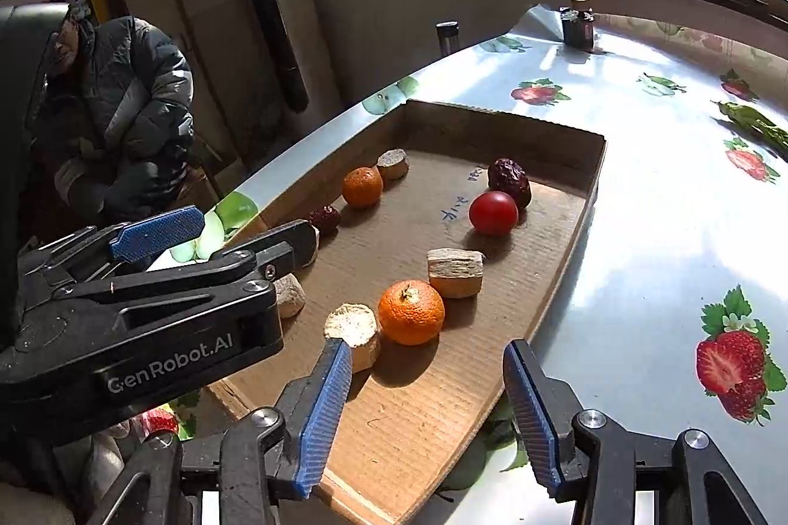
**Is a gripper opening of 10 millimetres too small to fit around the beige chunk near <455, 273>?
(1) No
(2) Yes**
2

**Is the width of the orange near <408, 308> under 15 millimetres?
(1) No
(2) Yes**
1

